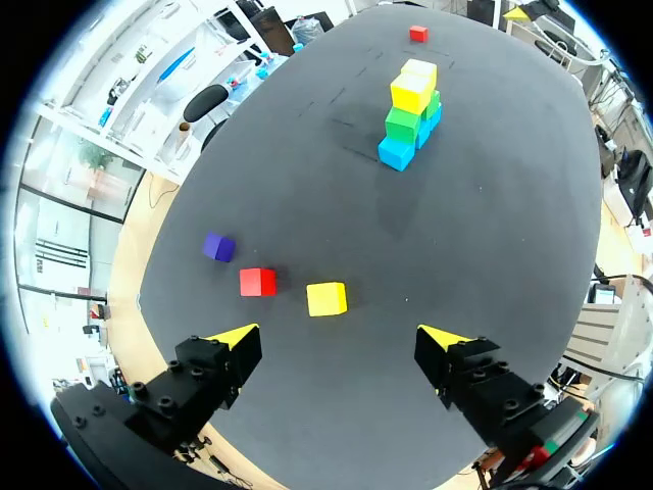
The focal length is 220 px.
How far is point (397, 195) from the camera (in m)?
0.222
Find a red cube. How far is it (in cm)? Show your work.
Pixel: (257, 281)
Endpoints: (258, 268), (258, 295)
Size in the image = 295 − 268 = 27 px
Actual size ≈ 2.9 cm
Depth = focal length × actual size ÷ size in the image = 220 × 2.9 ÷ 27 = 23.6 cm
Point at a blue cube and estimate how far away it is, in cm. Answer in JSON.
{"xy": [395, 153], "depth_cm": 20.2}
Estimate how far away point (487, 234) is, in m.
0.188
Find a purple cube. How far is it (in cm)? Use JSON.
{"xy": [218, 247], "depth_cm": 24.5}
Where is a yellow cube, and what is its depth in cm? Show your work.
Pixel: (328, 298)
Endpoints: (325, 282), (328, 315)
Size in the image = √((328 − 325)² + (315 − 282)²) = 33 px
Actual size ≈ 3.0 cm
Depth = focal length × actual size ÷ size in the image = 220 × 3.0 ÷ 33 = 20.0 cm
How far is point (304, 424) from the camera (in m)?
0.200
